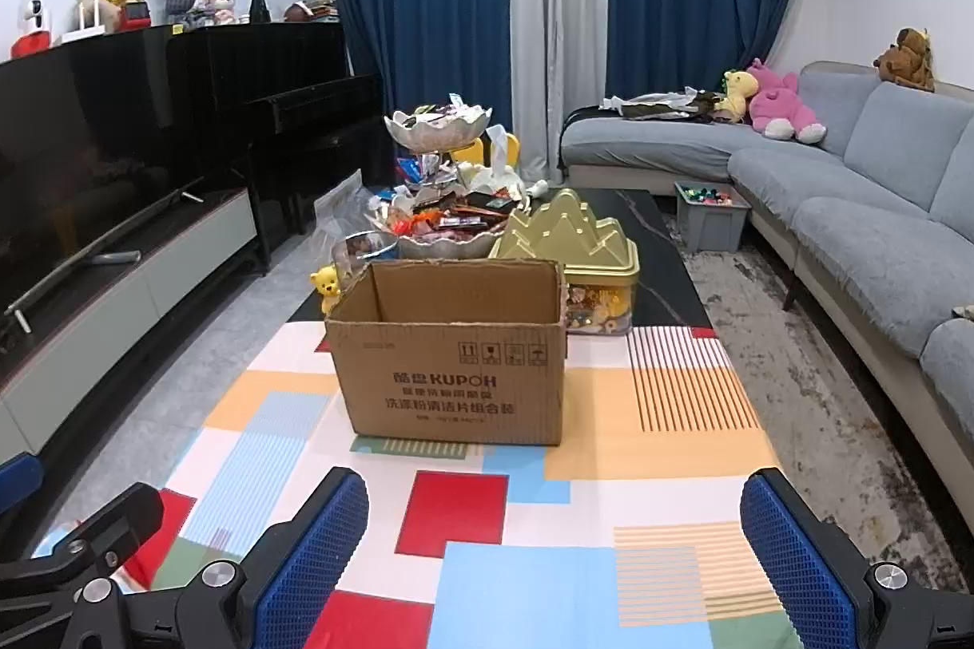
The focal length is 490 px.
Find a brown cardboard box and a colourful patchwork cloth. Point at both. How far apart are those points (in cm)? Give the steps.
Brown cardboard box: at (443, 350), depth ≈ 44.6 cm
Colourful patchwork cloth: at (562, 631), depth ≈ 33.5 cm
Offset in the image plane ≈ 24.4 cm
Depth offset = 44.6 - 33.5 = 11.1 cm
Straight-line distance = √(offset in the image plane² + depth offset²) = √(24.4² + 11.1²) = 26.8 cm
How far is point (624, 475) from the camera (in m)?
0.479
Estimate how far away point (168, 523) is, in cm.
38.1
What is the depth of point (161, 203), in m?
1.412
